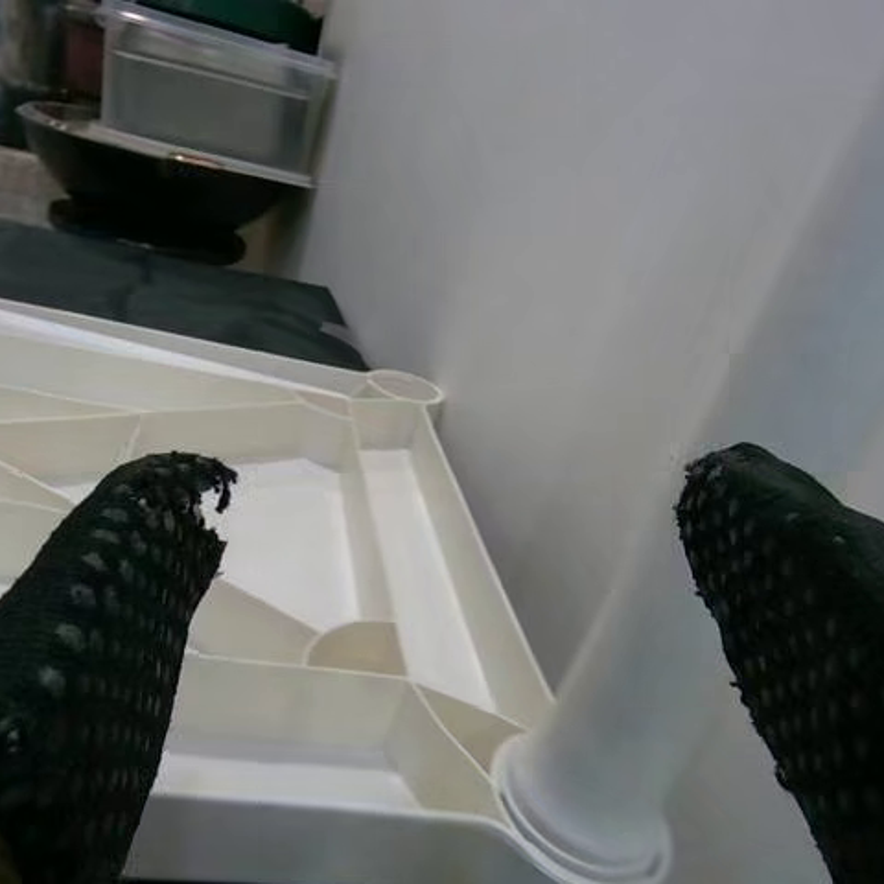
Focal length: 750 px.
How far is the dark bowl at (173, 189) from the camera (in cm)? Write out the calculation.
Physical size ~ 28.7 cm
Edges: (26, 137), (253, 218)
Size in pixels = sqrt((253 - 26)**2 + (218 - 137)**2) = 241 px
Depth = focal length * physical size / size in pixels = 750 * 28.7 / 241 = 89.3 cm
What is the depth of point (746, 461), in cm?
9.2
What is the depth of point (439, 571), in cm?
35.1
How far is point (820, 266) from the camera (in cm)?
17.6
